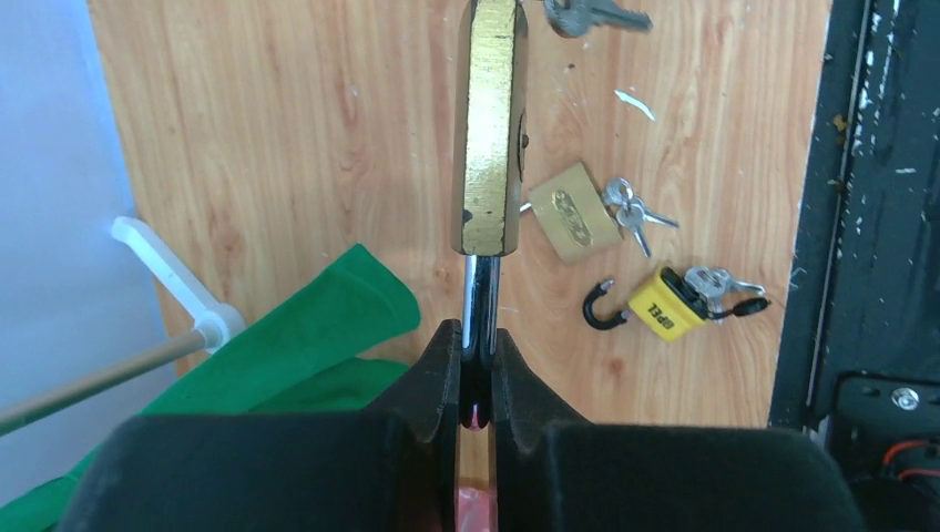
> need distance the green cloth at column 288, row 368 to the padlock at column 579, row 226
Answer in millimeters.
Approx. 228 millimeters.
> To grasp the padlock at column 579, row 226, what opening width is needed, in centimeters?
Approx. 4.9 centimeters.
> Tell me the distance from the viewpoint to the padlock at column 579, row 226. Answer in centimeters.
Approx. 36.5 centimeters.
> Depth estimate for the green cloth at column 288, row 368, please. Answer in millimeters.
Approx. 243 millimeters.
